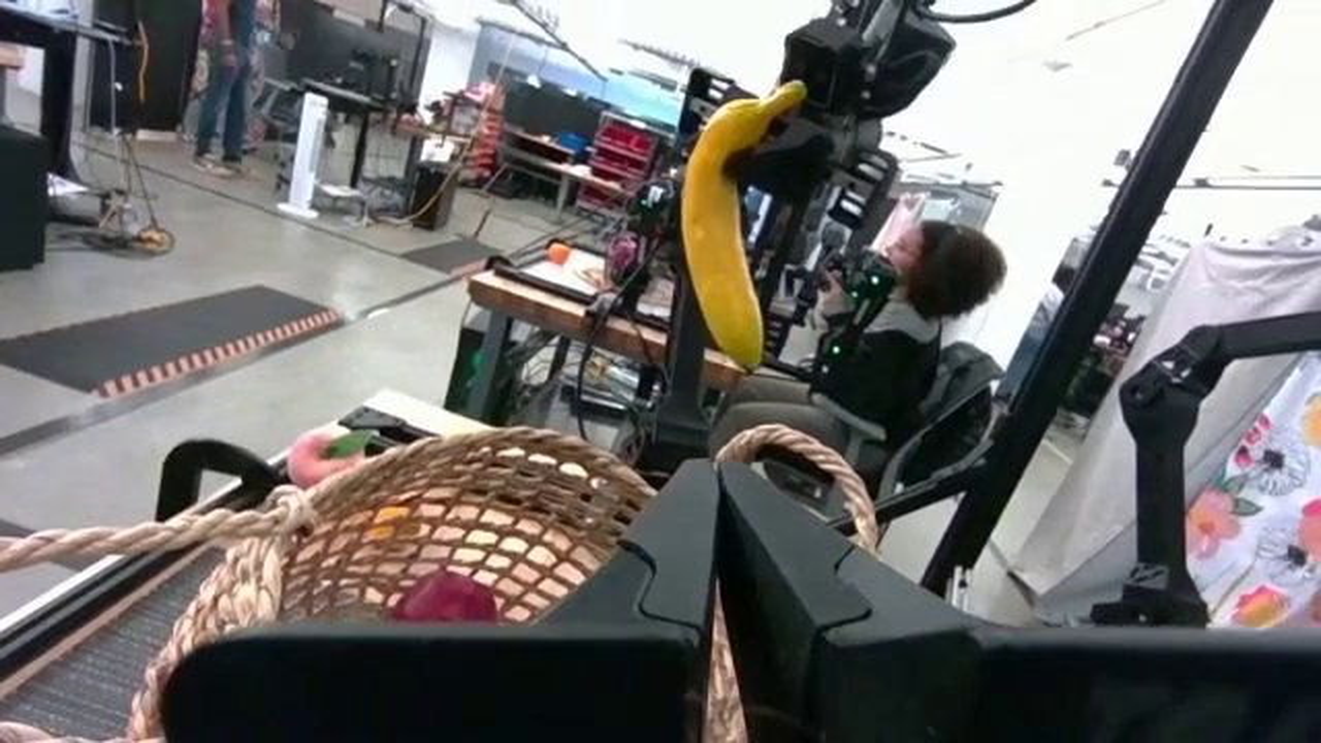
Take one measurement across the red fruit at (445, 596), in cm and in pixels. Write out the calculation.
True span ≈ 6.6 cm
Edge pixels: (403, 596), (494, 596)
Apparent span = 494 − 403 = 91 px
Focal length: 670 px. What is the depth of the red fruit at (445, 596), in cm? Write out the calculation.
Depth = focal length × true span / apparent span = 670 × 6.6 / 91 = 48.6 cm
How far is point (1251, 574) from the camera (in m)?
2.265
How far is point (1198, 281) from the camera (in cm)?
298.3
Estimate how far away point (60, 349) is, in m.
2.437
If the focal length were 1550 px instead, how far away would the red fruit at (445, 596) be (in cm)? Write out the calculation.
Depth = focal length × true span / apparent span = 1550 × 6.6 / 91 = 112.4 cm
